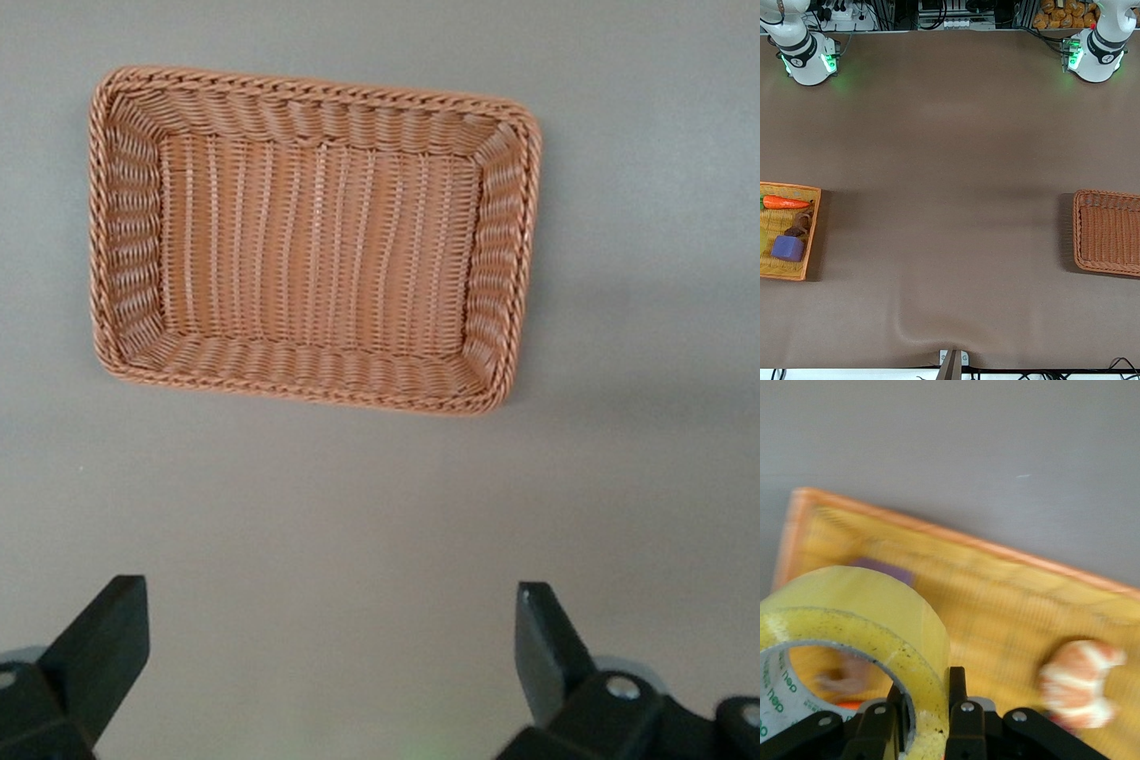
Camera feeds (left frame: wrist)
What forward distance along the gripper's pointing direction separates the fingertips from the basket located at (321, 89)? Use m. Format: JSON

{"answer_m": 0.323}

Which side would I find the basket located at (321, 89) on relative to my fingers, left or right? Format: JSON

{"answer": "left"}

